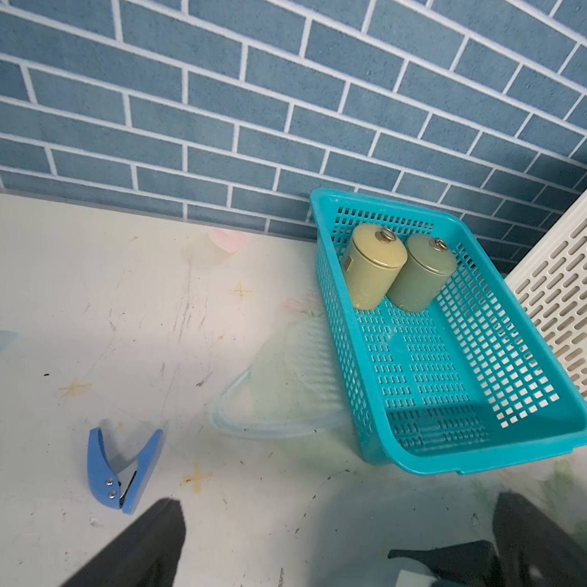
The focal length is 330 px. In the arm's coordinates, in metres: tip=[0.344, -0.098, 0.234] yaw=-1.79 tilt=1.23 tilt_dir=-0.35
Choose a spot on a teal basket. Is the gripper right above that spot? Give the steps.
Teal basket: pixel (464, 398)
Where the gripper would land: (237, 582)
Gap right in the picture ~ 0.262 m
Gap up in the picture ~ 0.191 m
Picture right, in the arm's axes = (cos(yaw), sin(yaw)) = (cos(-1.79), sin(-1.79)) = (-0.217, -0.976)
Picture up, in the arm's axes = (-sin(yaw), cos(yaw)) = (0.976, -0.217)
Move = gap right * picture right + gap up * picture up = 0.262 * (-0.217, -0.976) + 0.191 * (0.976, -0.217) = (0.130, -0.297) m
Target = tip + move = (0.344, -0.098) + (0.130, -0.297) = (0.474, -0.395) m
Distance to move = sqrt(0.130**2 + (-0.297)**2) = 0.324 m
Lined up (within 0.02 m)? 0.324 >= 0.02, so no
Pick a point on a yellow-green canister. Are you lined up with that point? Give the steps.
Yellow-green canister: pixel (425, 274)
Where the gripper would land: (237, 582)
Gap right in the picture ~ 0.182 m
Gap up in the picture ~ 0.317 m
Picture right, in the arm's axes = (cos(yaw), sin(yaw)) = (cos(-1.79), sin(-1.79)) = (-0.217, -0.976)
Picture up, in the arm's axes = (-sin(yaw), cos(yaw)) = (0.976, -0.217)
Move = gap right * picture right + gap up * picture up = 0.182 * (-0.217, -0.976) + 0.317 * (0.976, -0.217) = (0.270, -0.246) m
Target = tip + move = (0.344, -0.098) + (0.270, -0.246) = (0.614, -0.344) m
Distance to move = sqrt(0.270**2 + (-0.246)**2) = 0.365 m
Lined up (within 0.02 m)? 0.365 >= 0.02, so no
